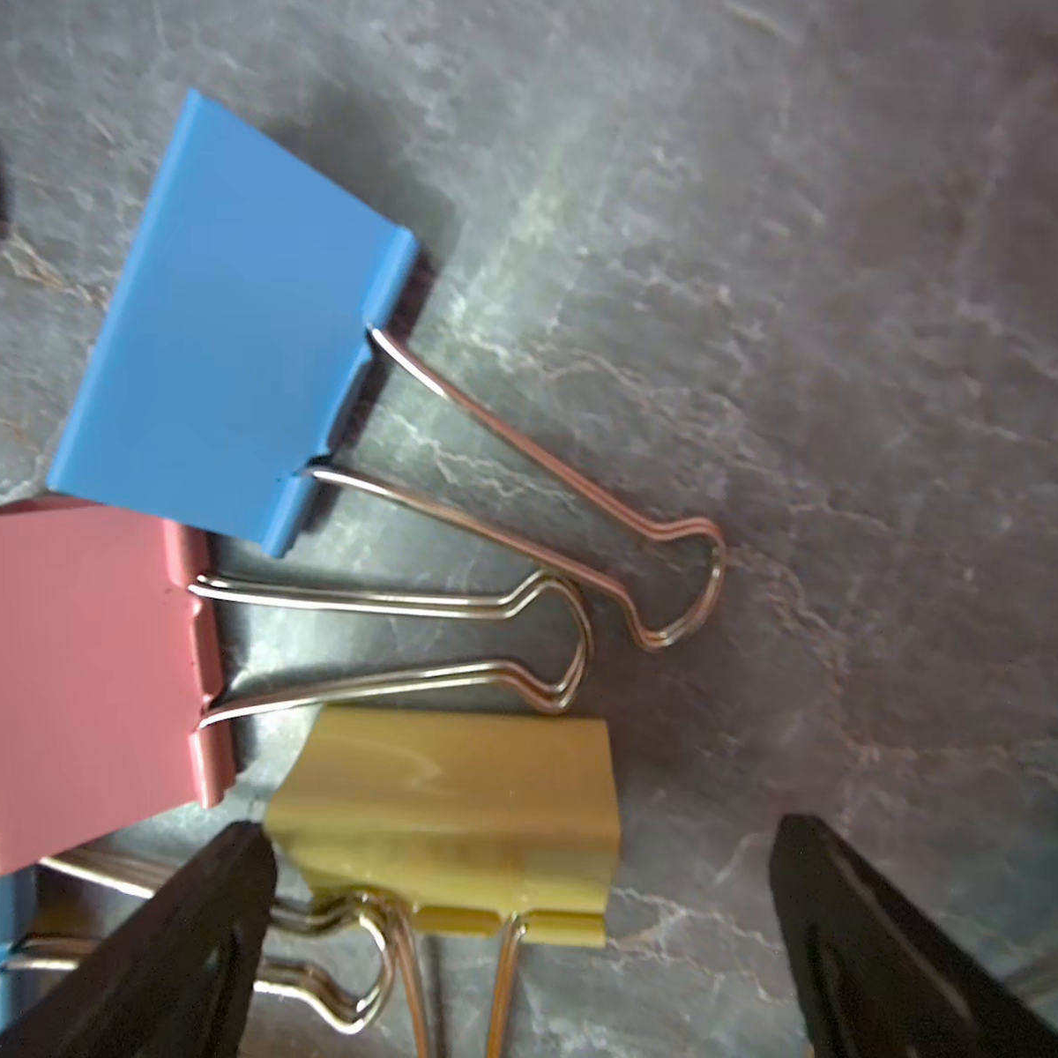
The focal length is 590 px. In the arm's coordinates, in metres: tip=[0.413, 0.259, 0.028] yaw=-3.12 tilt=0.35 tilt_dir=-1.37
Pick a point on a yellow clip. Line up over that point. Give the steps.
Yellow clip: at (448, 807)
Going straight down, the gripper lands at: (517, 861)
Error right in the image ≈ -0.010 m
Error up in the image ≈ 0.013 m
Image right, in the arm's axes = (cos(yaw), sin(yaw)) = (cos(-3.12), sin(-3.12)) = (-1.000, -0.022)
Image up, in the arm's axes = (-sin(yaw), cos(yaw)) = (0.022, -1.000)
Move = error right * image right + error up * image up = -0.010 * (-1.000, -0.022) + 0.013 * (0.022, -1.000) = (0.010, -0.013) m
Target = tip + move = (0.413, 0.259) + (0.010, -0.013) = (0.423, 0.246) m
Length of the move = sqrt(0.010^2 + (-0.013)^2) = 0.016 m
Lined up to begin with (within 0.02 m)? 0.016 < 0.02, so yes
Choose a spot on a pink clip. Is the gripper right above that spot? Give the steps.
Pink clip: at (70, 679)
Going straight down, the gripper lands at: (517, 861)
Error right in the image ≈ -0.070 m
Error up in the image ≈ 0.028 m
Image right, in the arm's axes = (cos(yaw), sin(yaw)) = (cos(-3.12), sin(-3.12)) = (-1.000, -0.022)
Image up, in the arm's axes = (-sin(yaw), cos(yaw)) = (0.022, -1.000)
Move = error right * image right + error up * image up = -0.070 * (-1.000, -0.022) + 0.028 * (0.022, -1.000) = (0.071, -0.026) m
Target = tip + move = (0.413, 0.259) + (0.071, -0.026) = (0.484, 0.233) m
Length of the move = sqrt(0.071^2 + (-0.026)^2) = 0.076 m
Lined up (within 0.02 m)? 0.076 >= 0.02, so no
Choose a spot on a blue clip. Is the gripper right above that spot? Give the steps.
Blue clip: at (229, 331)
Going straight down, the gripper lands at: (517, 861)
Error right in the image ≈ -0.040 m
Error up in the image ≈ 0.077 m
Image right, in the arm's axes = (cos(yaw), sin(yaw)) = (cos(-3.12), sin(-3.12)) = (-1.000, -0.022)
Image up, in the arm's axes = (-sin(yaw), cos(yaw)) = (0.022, -1.000)
Move = error right * image right + error up * image up = -0.040 * (-1.000, -0.022) + 0.077 * (0.022, -1.000) = (0.042, -0.076) m
Target = tip + move = (0.413, 0.259) + (0.042, -0.076) = (0.455, 0.183) m
Length of the move = sqrt(0.042^2 + (-0.076)^2) = 0.087 m
Lined up (within 0.02 m)? 0.087 >= 0.02, so no
